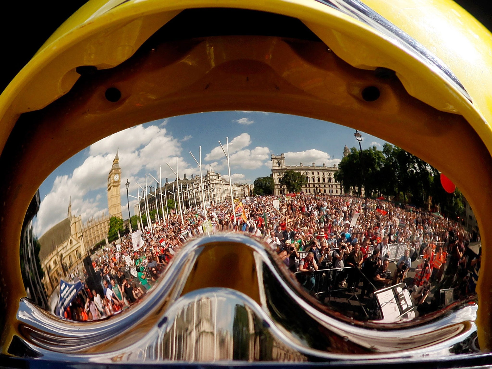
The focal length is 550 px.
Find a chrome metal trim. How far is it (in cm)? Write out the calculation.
Pixel: (169, 301)
Opposite edges: (17, 315), (475, 325)
Size in pixels = √((475 - 17)² + (325 - 315)²) = 458 px
Physical size ≈ 18.5 cm
Distance = focal length × physical size / size in pixels = 550 × 18.5 / 458 = 22.2 cm
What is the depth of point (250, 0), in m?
0.166
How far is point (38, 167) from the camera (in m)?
0.224
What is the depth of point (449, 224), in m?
0.221
